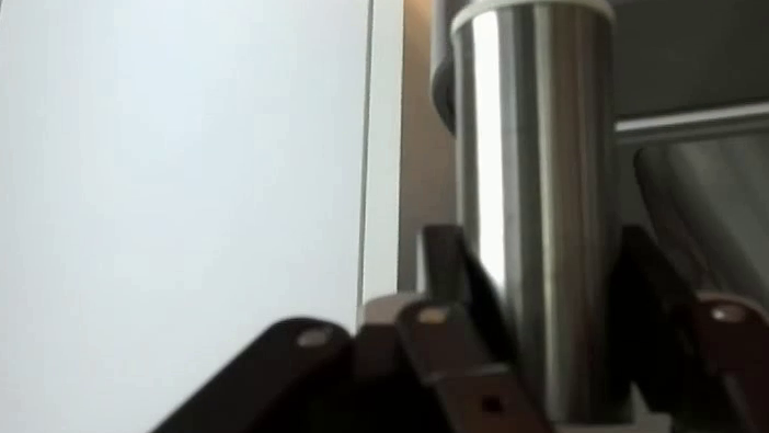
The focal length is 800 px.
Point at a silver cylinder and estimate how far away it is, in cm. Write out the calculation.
Pixel: (535, 114)
Opposite edges: (458, 209), (614, 204)
Apparent size = √((614 − 458)² + (209 − 204)²) = 156 px
Real size ≈ 2.9 cm
Depth = focal length × real size ÷ apparent size = 800 × 2.9 ÷ 156 = 14.9 cm
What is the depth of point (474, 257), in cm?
15.0
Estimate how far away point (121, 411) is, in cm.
42.4
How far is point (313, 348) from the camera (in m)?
0.116
